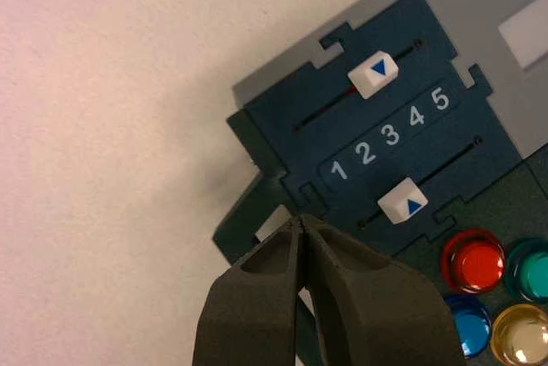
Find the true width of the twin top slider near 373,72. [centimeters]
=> 1.9 centimeters.
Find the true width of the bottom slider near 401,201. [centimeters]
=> 1.8 centimeters.
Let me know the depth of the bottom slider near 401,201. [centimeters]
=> 15.7 centimeters.
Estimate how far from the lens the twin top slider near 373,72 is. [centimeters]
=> 15.3 centimeters.
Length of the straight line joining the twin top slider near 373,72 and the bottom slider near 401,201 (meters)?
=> 0.057 meters.
